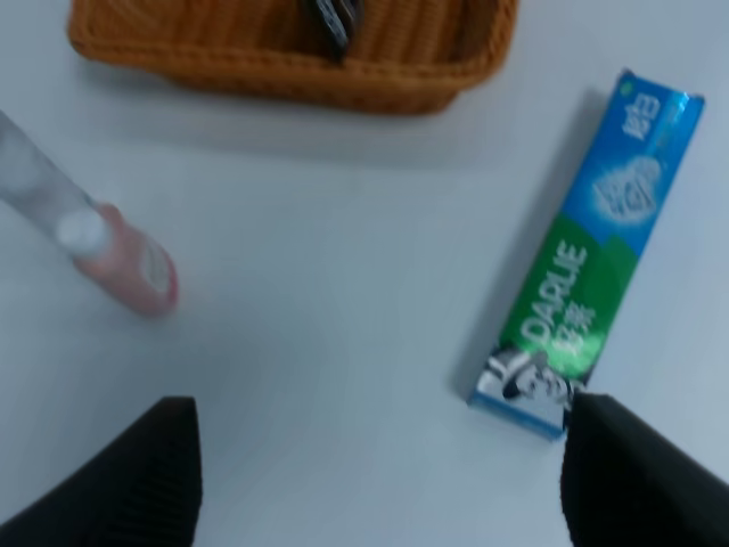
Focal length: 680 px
Q1. Which one's closer to my fingers, the packet @ (x=334, y=19) or the pink bottle @ (x=123, y=264)?
A1. pink bottle

